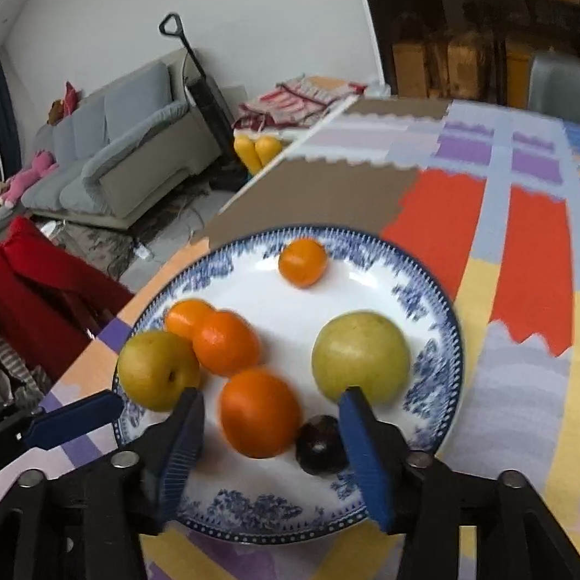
Operator: Tallying items from right to left across the image, does the pale green fruit near (362, 351) get tallied before the small orange near (259, 410)?
Robot: yes
Operator: Poking the small orange near (259, 410) so it drifts toward the pale green fruit near (362, 351): left or right side, as the camera sees it?
Robot: left
